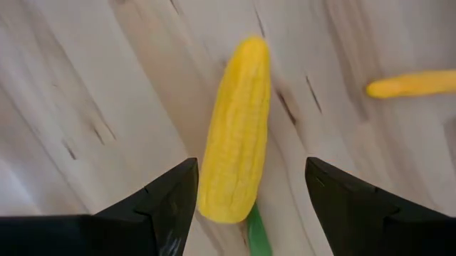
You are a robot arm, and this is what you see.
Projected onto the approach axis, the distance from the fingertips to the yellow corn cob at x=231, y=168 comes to 2.1 cm.
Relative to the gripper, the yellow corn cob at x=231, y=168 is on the left.
